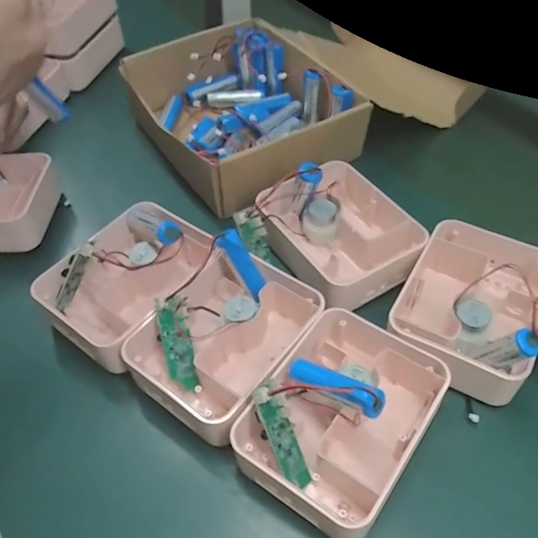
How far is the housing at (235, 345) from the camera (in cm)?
40.7
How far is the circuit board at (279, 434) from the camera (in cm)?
34.6
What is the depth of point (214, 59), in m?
0.543
